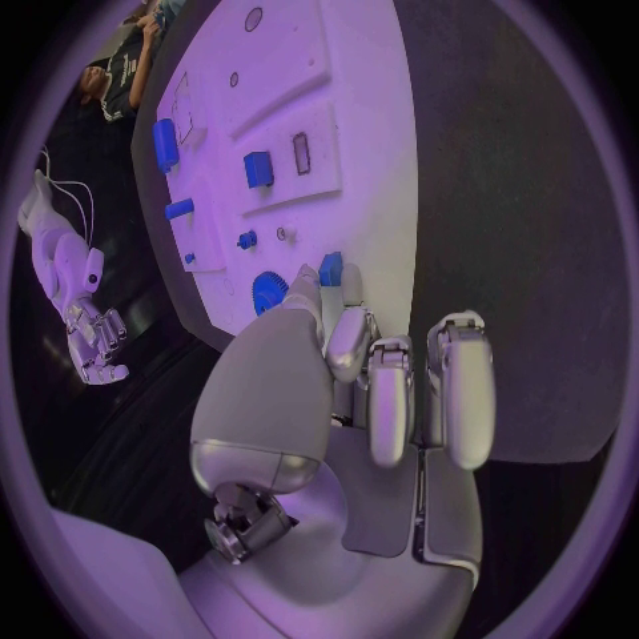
1. What's the camera depth reading for the spot at (x=384, y=191) in m?
0.111
2. Relative to the camera, is the spot at (x=177, y=427) farther off than the small blue peg @ (x=330, y=269)? Reply YES or NO.
YES.
3. If you measured straight from the small blue peg @ (x=330, y=269) to the spot at (x=300, y=188) with a ruler, what would you get in m?
0.059
4. Let me know the depth of the spot at (x=300, y=188). Use m.
0.130
5. how far away is the spot at (x=196, y=205) from the camera in this shot
Use m.
0.195
6. What is the depth separation between the spot at (x=376, y=214) and the spot at (x=252, y=200), the farther of the two in m?
0.033
